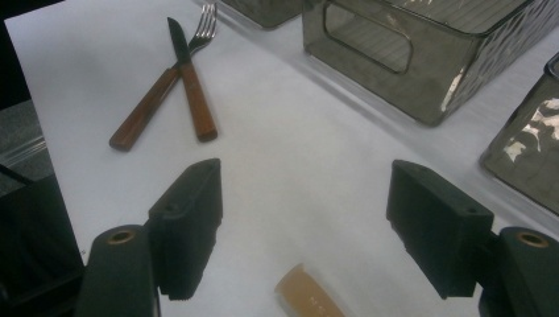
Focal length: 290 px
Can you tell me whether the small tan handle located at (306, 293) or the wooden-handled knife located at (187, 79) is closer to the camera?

Looks like the small tan handle.

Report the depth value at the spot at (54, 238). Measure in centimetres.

26 centimetres.

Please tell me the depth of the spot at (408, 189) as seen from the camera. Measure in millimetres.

Approximately 89 millimetres.

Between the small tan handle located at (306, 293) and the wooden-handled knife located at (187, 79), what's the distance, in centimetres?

Around 21 centimetres, point to point.

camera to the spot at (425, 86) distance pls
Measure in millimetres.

Depth: 195 millimetres.

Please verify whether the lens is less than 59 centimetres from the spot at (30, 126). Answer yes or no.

No

